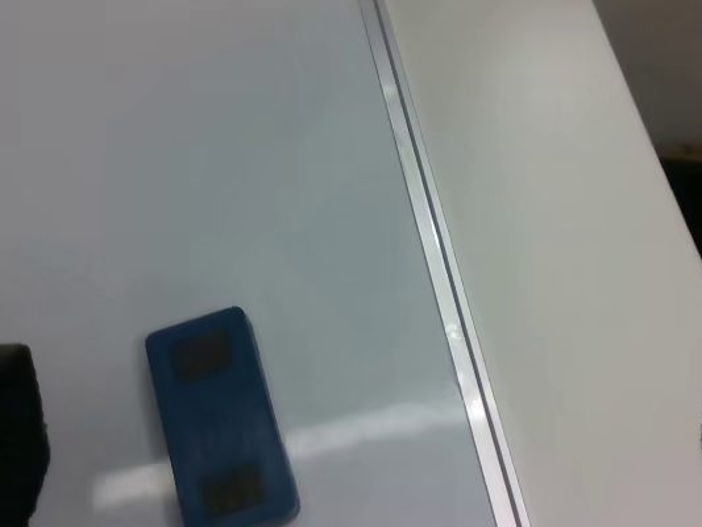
Where does the eraser sit laterally compared with the fingertips? A rough figure will do.
Left: 3 in

